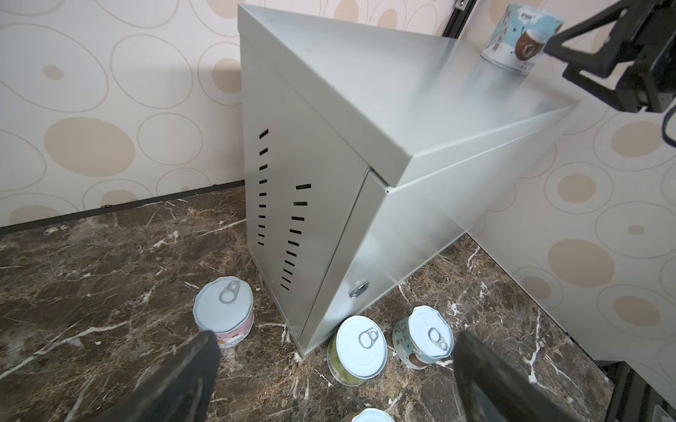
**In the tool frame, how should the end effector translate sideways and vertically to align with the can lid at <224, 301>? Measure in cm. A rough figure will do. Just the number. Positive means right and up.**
(-15, -16)

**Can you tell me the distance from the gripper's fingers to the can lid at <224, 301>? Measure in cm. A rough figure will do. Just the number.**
28

